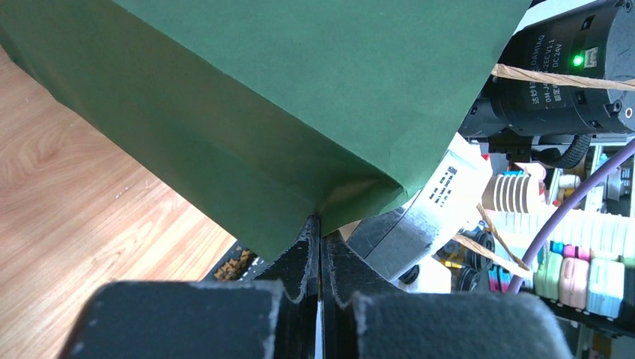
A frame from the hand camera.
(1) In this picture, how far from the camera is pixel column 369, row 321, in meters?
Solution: ~0.034 m
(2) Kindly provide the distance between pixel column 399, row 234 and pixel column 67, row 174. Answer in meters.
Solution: ~0.262 m
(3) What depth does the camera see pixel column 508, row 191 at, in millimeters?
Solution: ~723 mm
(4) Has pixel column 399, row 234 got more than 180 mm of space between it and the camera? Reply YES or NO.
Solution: NO
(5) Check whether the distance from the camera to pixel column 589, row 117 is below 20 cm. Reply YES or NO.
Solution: YES
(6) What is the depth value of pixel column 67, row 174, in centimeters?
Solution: ~24.6 cm
